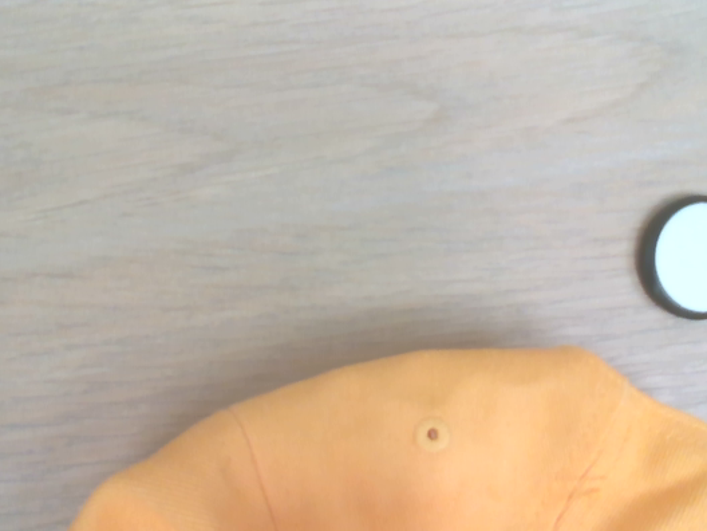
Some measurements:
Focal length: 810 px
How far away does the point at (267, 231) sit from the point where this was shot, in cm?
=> 21.5 cm
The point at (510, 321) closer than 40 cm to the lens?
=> yes
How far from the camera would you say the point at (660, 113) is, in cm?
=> 24.1 cm
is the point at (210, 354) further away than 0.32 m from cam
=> no
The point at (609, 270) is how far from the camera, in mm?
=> 238 mm
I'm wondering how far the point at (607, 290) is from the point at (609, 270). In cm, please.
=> 0.6 cm
